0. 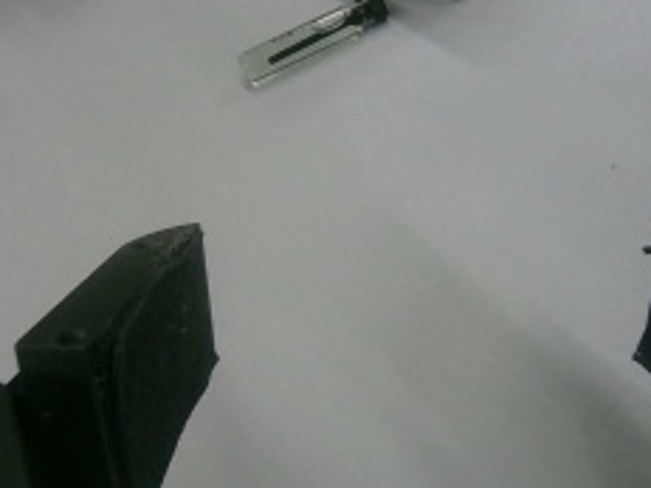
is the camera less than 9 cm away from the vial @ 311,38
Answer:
No
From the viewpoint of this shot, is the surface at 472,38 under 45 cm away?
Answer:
Yes
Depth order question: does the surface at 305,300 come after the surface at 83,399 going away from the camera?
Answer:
Yes
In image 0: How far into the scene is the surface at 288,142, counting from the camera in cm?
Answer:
Around 19.0 cm
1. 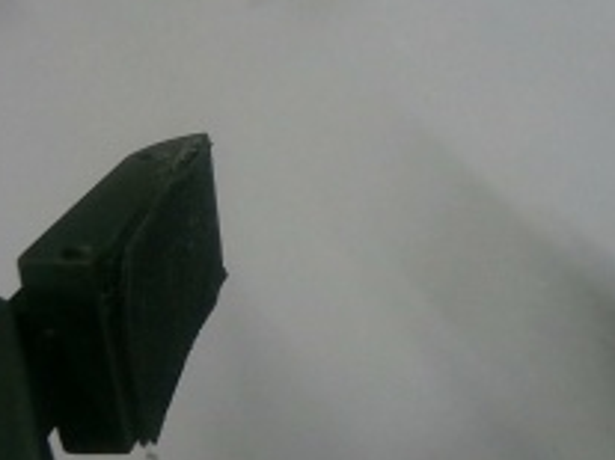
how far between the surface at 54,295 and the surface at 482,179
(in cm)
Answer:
Around 10.0 cm
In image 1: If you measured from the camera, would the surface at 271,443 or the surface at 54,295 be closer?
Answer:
The surface at 54,295
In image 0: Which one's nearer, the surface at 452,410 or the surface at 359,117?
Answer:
The surface at 452,410
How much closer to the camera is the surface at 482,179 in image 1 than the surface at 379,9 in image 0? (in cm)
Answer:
5.7 cm
